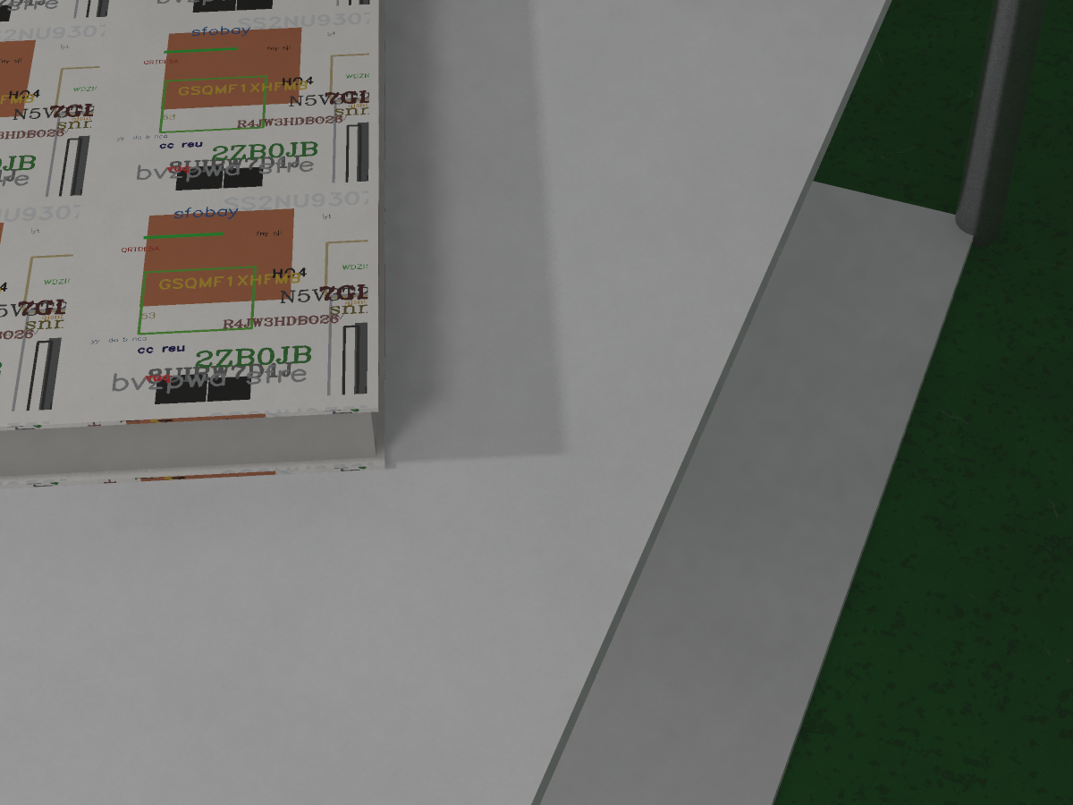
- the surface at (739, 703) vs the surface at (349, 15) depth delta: 10.5 inches.
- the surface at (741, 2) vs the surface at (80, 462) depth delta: 3.5 inches.
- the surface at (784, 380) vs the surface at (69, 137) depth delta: 15.3 inches.
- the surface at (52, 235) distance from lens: 15.4 inches.
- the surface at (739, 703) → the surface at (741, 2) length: 12.1 inches.
